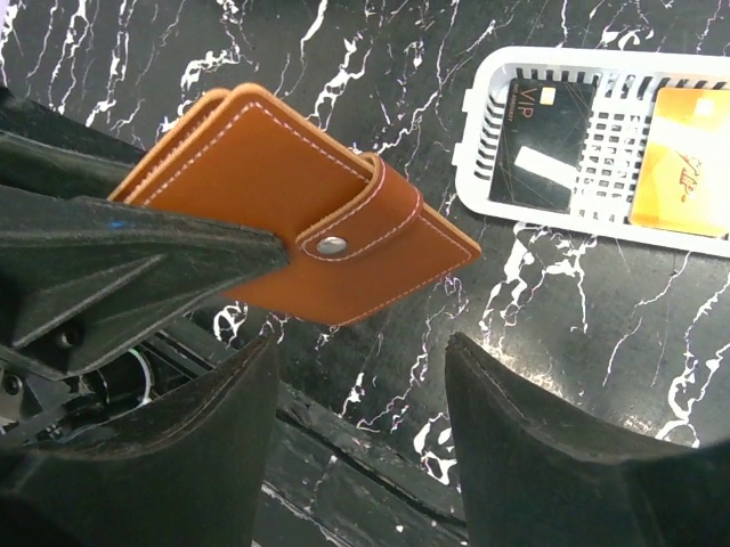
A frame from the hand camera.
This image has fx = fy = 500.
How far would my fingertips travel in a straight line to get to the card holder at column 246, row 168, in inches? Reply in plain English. Close to 2.4 inches.
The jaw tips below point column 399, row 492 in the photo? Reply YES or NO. NO.
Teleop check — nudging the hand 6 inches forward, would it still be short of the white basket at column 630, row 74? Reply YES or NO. YES
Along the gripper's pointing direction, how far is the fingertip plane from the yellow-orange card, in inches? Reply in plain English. Roughly 7.0 inches.
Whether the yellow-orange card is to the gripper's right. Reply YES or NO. YES
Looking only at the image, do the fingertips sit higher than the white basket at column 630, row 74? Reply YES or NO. NO.
